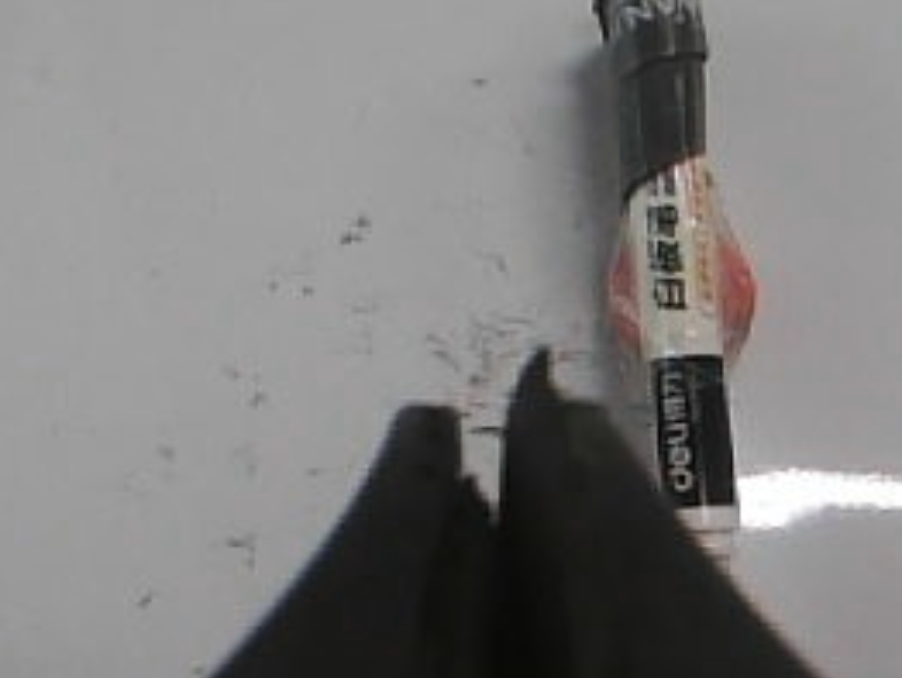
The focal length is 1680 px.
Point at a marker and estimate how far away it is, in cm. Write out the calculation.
Position in the image: (683, 283)
Opposite edges: (615, 264), (742, 257)
Size in the image = sqrt((742 - 615)^2 + (264 - 257)^2) = 127 px
True size: about 2.5 cm
Distance from the camera = focal length * true size / size in the image = 1680 * 2.5 / 127 = 33.1 cm
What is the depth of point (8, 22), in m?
0.368
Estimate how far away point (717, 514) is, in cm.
31.0
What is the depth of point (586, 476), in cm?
10.6
